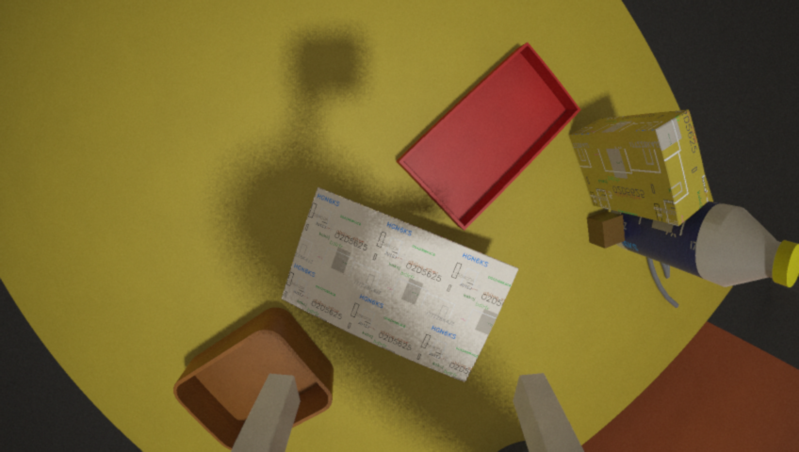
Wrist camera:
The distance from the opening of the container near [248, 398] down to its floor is 4 centimeters.
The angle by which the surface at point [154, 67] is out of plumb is 90 degrees.
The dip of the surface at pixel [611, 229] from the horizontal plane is 0 degrees.
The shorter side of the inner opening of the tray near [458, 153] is 7 centimeters.
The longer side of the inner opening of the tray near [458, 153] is 14 centimeters.
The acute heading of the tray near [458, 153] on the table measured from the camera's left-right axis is 44 degrees.
